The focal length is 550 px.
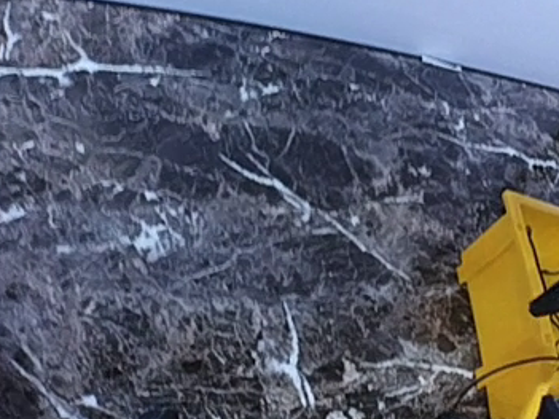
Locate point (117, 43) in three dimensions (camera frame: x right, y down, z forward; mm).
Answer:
(-140, -136, 434)

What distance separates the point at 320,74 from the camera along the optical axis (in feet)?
1.690

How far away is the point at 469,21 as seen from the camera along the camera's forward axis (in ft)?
2.012

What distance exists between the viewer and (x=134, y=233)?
1.124 feet

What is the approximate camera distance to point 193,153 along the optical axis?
39.8cm

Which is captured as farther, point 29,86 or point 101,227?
point 29,86

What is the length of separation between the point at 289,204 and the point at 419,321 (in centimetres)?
12.8

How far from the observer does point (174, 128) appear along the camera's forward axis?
1.331ft

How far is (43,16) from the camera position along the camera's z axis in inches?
16.46

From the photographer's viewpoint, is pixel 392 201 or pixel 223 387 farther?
pixel 392 201

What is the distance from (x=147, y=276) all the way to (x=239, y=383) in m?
0.084

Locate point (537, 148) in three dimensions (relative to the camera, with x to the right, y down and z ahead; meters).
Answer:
(0.305, -0.068, 0.594)

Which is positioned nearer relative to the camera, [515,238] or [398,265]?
[515,238]

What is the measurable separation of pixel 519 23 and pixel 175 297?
22.22 inches

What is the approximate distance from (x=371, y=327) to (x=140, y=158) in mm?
198

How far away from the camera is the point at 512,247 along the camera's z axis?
0.366 metres

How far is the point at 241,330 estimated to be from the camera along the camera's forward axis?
1.089ft

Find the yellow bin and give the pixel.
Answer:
(529, 298)
